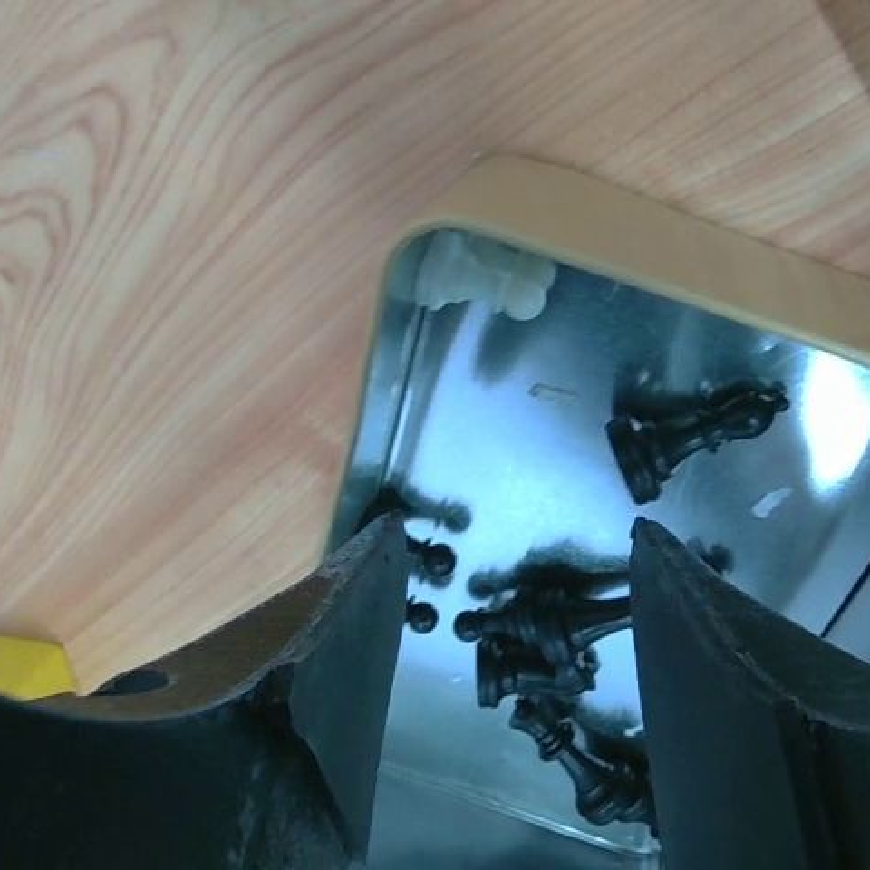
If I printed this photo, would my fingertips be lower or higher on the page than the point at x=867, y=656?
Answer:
Higher.
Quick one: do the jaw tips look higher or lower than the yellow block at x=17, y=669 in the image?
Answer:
Higher.
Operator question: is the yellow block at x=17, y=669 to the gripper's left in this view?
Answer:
Yep.
